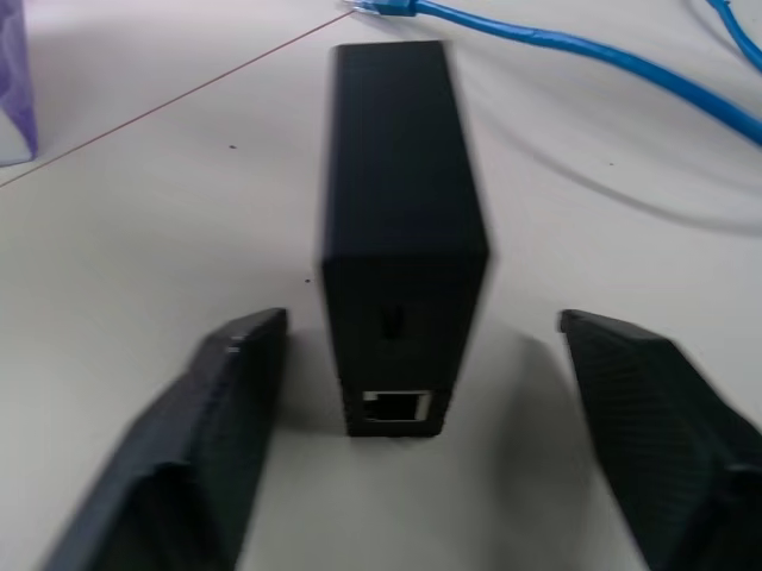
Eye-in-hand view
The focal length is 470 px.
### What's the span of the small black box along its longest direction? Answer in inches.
2.8

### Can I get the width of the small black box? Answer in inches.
0.8

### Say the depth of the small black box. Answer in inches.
2.2

